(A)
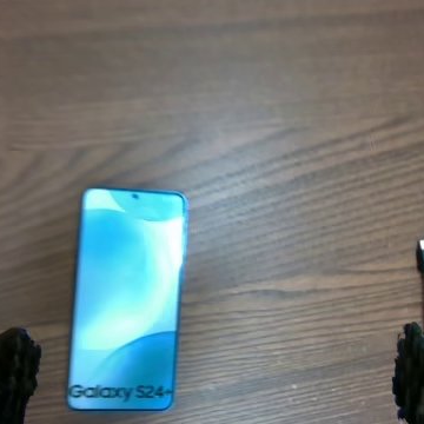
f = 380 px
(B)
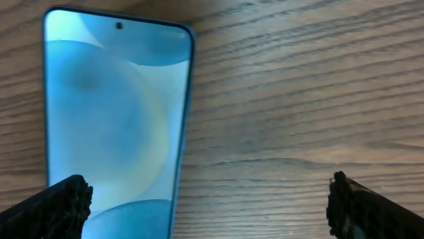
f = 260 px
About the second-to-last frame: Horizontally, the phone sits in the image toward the left.
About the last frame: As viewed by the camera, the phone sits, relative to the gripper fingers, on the left.
